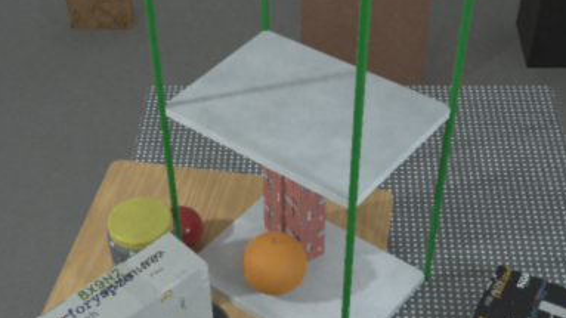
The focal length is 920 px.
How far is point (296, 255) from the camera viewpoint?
3.781 ft

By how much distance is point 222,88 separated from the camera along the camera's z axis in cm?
106.8

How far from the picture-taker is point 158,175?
138.0cm

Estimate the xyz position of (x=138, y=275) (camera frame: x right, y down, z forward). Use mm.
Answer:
(-132, 107, 834)

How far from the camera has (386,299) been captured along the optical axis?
1.18m

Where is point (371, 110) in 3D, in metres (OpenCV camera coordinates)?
(0.096, -0.052, 1.034)

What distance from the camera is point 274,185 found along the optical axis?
1.20 meters

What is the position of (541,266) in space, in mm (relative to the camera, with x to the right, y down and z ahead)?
(335, 142, 1241)

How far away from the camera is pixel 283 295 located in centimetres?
119.0

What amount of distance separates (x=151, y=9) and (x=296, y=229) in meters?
0.37

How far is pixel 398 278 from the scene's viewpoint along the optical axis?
3.970 ft

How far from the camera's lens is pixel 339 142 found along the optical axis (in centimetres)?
99.4

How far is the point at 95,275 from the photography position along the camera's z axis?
1.23 m
